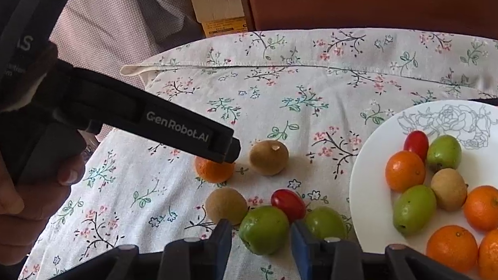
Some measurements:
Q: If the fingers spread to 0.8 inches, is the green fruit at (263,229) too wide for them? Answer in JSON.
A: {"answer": true}
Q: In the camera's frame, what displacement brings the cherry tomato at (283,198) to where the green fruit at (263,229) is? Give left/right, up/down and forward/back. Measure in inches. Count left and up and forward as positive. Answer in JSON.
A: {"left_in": 0.6, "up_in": -0.6, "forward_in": -0.9}
